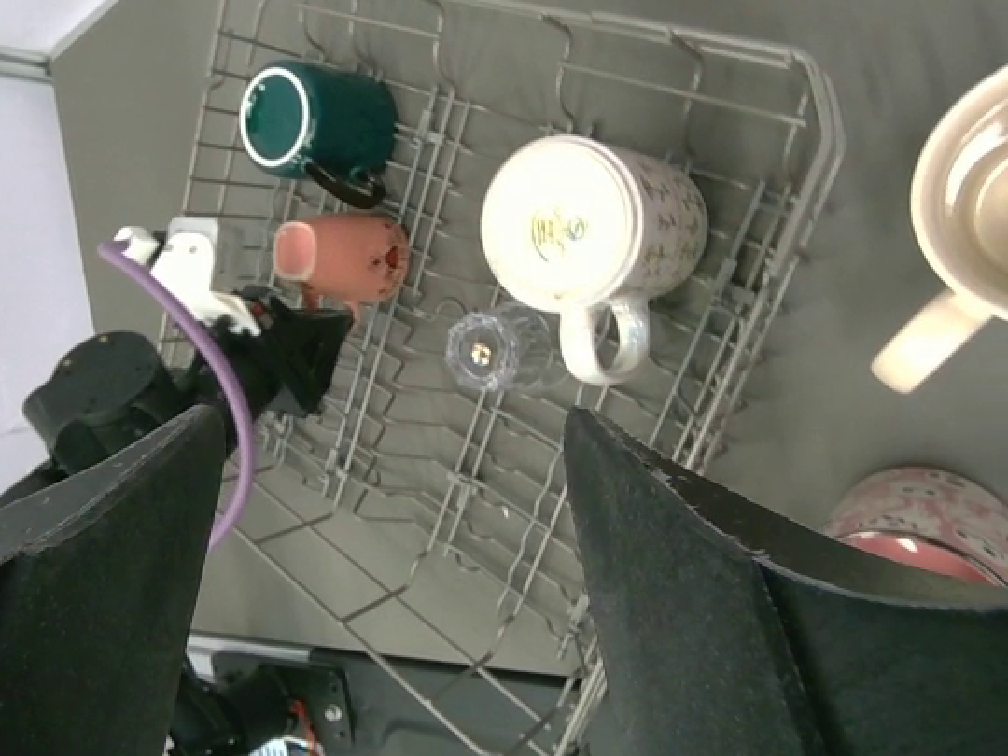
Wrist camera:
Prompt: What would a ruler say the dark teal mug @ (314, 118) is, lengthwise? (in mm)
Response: 119 millimetres

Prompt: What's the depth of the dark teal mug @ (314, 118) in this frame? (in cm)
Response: 51 centimetres

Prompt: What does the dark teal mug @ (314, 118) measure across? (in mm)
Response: 82 millimetres

